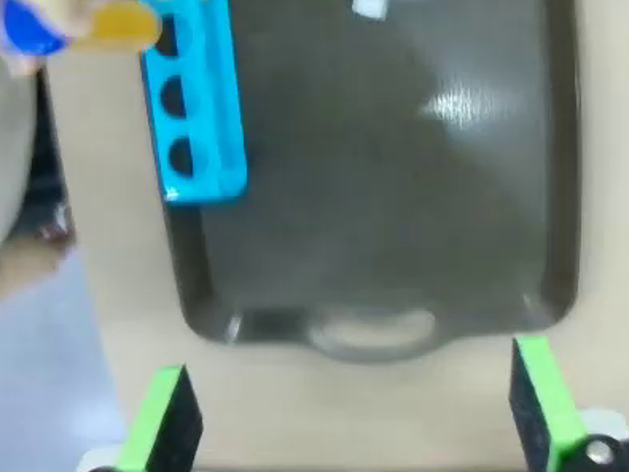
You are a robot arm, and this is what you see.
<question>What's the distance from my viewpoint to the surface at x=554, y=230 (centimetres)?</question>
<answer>38.2</answer>
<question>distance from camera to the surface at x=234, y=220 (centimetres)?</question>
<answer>41.9</answer>
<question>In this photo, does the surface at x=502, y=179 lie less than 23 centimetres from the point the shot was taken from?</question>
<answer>No</answer>
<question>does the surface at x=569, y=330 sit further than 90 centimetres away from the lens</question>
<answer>No</answer>
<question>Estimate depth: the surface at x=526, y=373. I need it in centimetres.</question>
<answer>12.5</answer>
